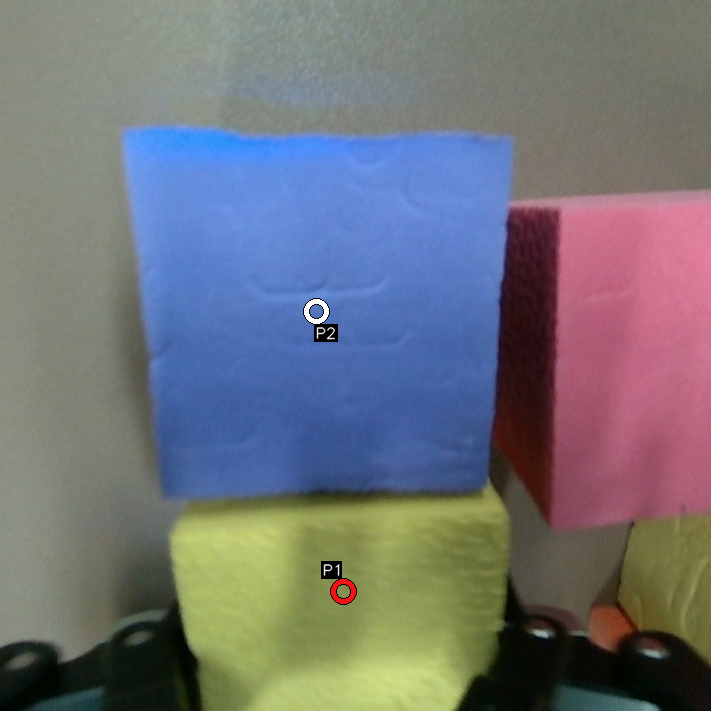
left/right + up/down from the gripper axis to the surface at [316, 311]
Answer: Left 0.1 in; up 3.0 in.
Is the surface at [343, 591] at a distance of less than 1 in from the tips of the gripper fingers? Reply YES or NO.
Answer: NO.
